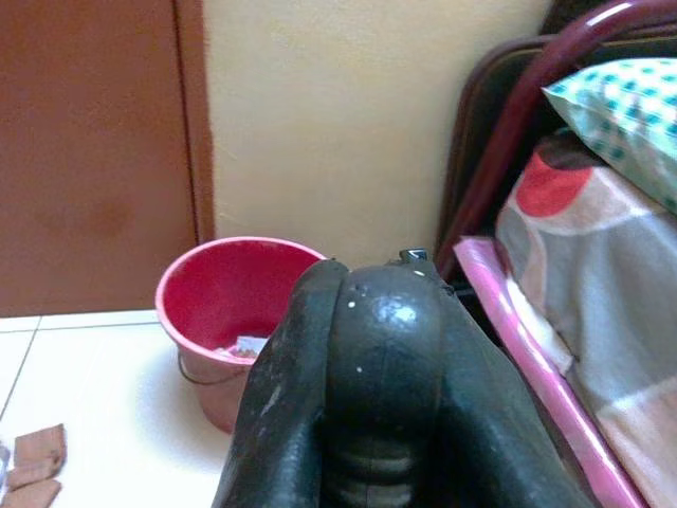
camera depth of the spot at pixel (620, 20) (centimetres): 54.5
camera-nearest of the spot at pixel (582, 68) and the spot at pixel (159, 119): spot at pixel (582, 68)
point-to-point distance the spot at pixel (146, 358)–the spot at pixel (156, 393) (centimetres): 7.9
